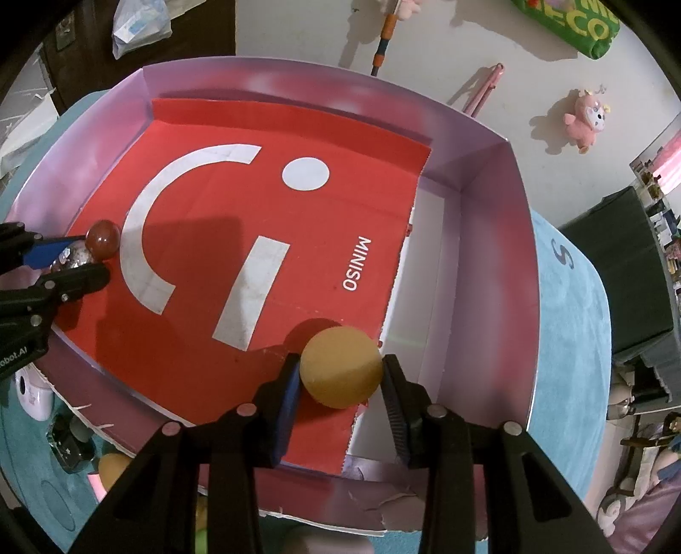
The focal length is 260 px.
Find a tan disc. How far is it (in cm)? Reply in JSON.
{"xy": [341, 366], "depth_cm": 11.1}
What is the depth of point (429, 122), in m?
0.139
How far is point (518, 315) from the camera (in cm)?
9.4
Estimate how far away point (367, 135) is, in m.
0.158
